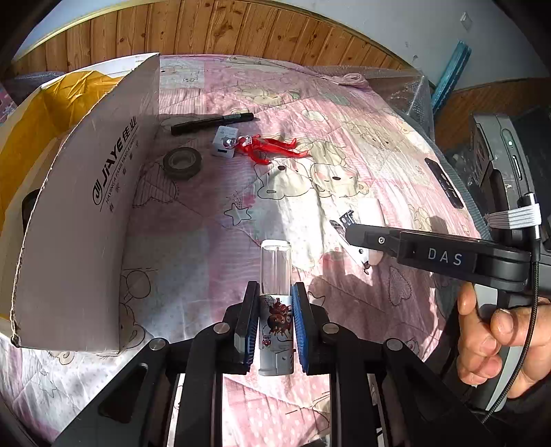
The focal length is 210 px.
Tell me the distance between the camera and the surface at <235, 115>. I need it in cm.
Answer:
about 29.2 centimeters
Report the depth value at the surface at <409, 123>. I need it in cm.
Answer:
about 62.4 centimeters
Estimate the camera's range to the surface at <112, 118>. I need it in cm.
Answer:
about 10.7 centimeters
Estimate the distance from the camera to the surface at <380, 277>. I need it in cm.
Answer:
about 22.8 centimeters
